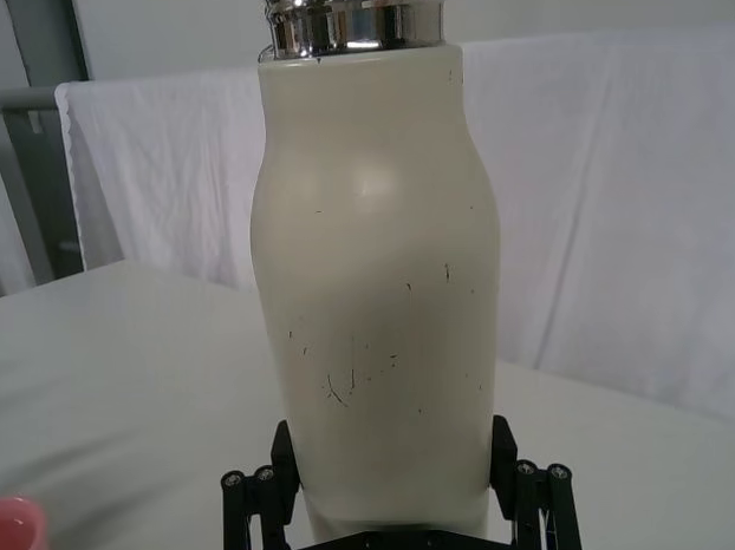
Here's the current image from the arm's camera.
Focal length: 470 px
<question>Ranking point <507, 111> and point <212, 298> by distance from the camera, which comes out farther?</question>
<answer>Point <212, 298>.</answer>
<question>I need to know: is point <713, 255> nearer the camera than point <383, 10> is? (yes/no)</question>
<answer>No.</answer>
<question>Which one is closer up, point <350, 359> or point <422, 80>?</question>
<answer>Point <422, 80>.</answer>
<question>Distance of point <375, 132> from the lens (centimeters)?</question>
<answer>9.7cm.</answer>
<question>how far away is point <375, 132> from point <350, 359>
(in centimeters)</question>
<answer>5.5cm.</answer>
